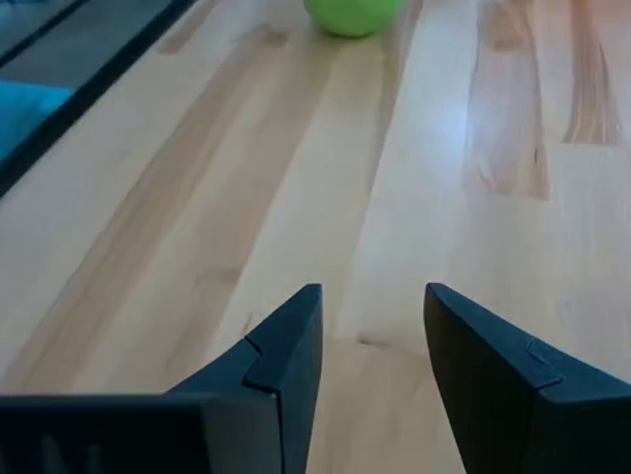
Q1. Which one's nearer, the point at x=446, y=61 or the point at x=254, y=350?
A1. the point at x=254, y=350

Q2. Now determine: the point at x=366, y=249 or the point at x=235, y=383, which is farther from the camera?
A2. the point at x=366, y=249

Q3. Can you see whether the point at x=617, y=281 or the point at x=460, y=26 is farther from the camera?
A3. the point at x=460, y=26

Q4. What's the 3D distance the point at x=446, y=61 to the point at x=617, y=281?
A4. 18.1 cm

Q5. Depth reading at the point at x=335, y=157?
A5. 23.2 cm

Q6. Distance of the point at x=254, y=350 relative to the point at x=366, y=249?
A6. 12.7 cm

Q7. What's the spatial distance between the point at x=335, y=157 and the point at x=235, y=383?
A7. 18.5 cm

